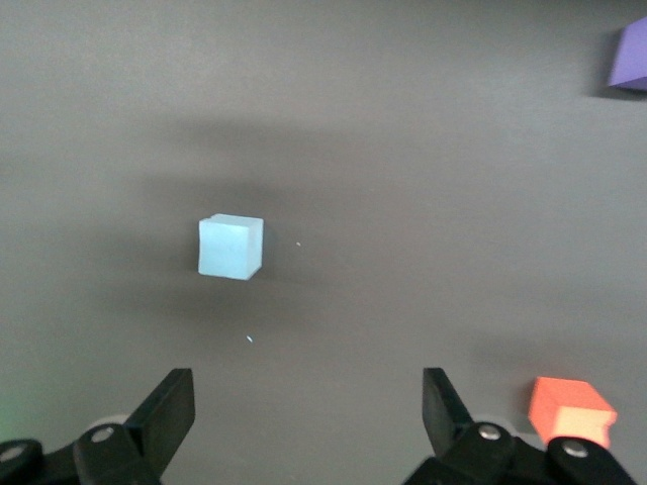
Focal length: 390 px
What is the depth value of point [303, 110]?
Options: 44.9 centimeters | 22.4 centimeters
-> 44.9 centimeters
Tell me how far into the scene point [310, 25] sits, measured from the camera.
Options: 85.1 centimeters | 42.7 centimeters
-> 42.7 centimeters
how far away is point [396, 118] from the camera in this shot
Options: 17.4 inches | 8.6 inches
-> 17.4 inches
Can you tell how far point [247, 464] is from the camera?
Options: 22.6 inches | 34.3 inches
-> 22.6 inches
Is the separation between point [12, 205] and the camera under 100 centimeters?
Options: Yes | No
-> Yes
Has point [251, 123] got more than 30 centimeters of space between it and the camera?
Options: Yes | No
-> Yes
